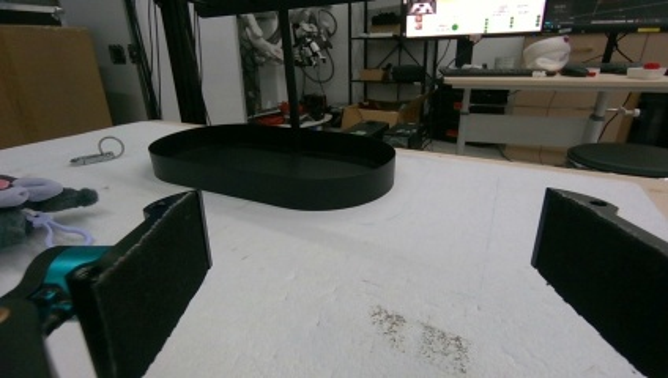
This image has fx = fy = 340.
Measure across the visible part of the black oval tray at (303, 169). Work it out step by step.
Real size ≈ 25.3 cm
Edges: (151, 156), (393, 177)
Size in pixels = sqrt((393 - 151)^2 + (177 - 156)^2) = 243 px
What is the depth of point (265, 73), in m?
3.178
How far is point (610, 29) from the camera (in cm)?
140.9
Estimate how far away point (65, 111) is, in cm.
172.8
